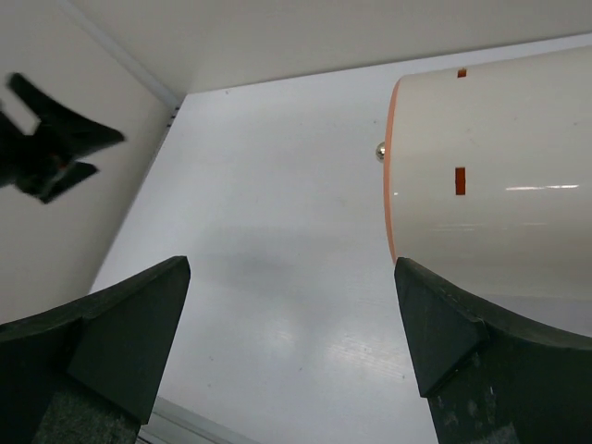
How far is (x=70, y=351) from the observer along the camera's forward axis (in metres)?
0.08

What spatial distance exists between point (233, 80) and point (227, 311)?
0.58 metres

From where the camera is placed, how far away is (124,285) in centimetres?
10.9

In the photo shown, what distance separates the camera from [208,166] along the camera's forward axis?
822mm

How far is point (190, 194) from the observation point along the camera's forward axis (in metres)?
0.81

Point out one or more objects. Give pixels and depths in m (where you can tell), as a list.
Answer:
- shiny metal knob (379, 152)
- container (489, 176): 0.276 m

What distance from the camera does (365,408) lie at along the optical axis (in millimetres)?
461

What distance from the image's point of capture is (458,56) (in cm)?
65.2

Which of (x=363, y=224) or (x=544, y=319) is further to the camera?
(x=363, y=224)

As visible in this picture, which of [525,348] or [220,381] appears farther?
[220,381]

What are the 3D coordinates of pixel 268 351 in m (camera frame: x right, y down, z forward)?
(-0.055, 0.203, 0.555)

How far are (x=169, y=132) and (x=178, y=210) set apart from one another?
0.918ft

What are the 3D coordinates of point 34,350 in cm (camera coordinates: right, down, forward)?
(-5.0, 2.4, 6.7)

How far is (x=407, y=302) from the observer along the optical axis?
131 millimetres

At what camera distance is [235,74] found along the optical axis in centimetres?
88.1

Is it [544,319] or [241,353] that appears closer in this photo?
[544,319]

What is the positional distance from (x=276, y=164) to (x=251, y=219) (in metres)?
0.13

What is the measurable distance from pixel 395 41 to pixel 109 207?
75.5 cm
